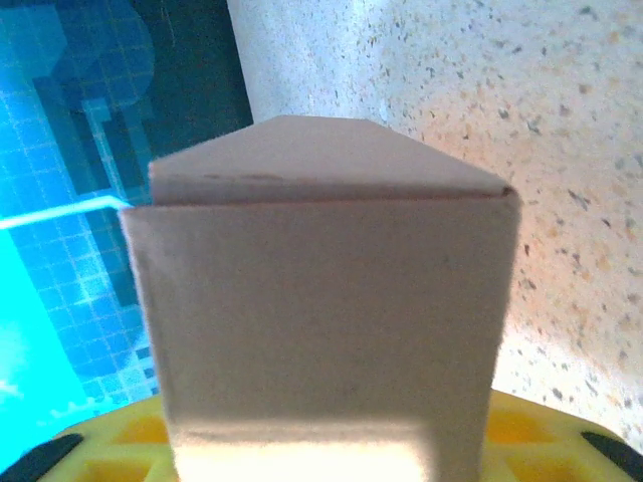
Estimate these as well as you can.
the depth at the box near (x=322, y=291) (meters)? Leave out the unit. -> 0.046
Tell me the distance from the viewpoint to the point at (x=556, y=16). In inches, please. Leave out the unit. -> 3.7
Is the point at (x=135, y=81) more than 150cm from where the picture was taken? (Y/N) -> N.
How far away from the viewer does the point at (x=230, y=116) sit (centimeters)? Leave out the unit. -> 66.0
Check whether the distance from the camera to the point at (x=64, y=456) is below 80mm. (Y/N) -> Y.
